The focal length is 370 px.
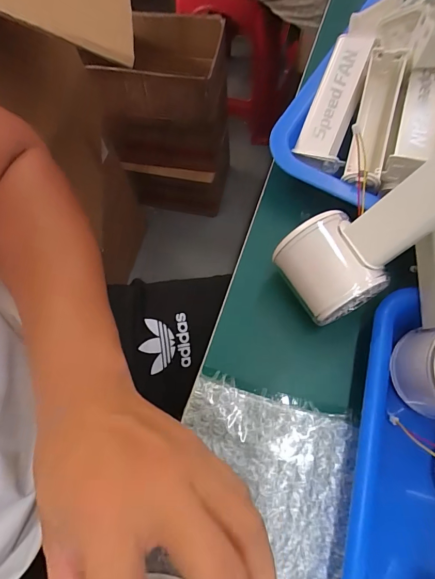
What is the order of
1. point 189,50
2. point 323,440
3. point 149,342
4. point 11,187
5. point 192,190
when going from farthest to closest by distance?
point 192,190, point 189,50, point 149,342, point 11,187, point 323,440

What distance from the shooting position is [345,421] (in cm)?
24.3

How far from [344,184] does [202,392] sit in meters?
0.184

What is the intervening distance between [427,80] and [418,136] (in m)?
0.051

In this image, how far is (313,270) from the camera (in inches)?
9.59

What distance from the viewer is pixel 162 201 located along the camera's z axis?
108.1 cm

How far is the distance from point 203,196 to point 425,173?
2.786 feet

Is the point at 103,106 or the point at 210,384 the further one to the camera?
the point at 103,106

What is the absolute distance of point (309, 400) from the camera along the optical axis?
25.0 centimetres

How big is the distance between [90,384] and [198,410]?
7.7cm

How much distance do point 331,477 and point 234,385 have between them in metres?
0.082

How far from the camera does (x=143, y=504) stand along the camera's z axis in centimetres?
15.6

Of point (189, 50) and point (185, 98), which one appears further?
point (189, 50)

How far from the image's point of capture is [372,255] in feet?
0.736

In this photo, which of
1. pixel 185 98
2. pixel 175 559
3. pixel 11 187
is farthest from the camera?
pixel 185 98

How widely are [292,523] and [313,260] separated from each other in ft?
0.533

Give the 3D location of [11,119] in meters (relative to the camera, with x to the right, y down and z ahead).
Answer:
(-0.155, -0.128, 0.278)

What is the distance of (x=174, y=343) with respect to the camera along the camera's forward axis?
44.3 centimetres

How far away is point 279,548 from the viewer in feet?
0.719

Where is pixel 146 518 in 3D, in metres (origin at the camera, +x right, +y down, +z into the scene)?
(-0.029, 0.095, 0.153)

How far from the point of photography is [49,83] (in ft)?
2.073

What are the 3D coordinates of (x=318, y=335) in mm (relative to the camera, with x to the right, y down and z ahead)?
(73, 34, 268)

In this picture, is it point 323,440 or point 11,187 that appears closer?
point 323,440
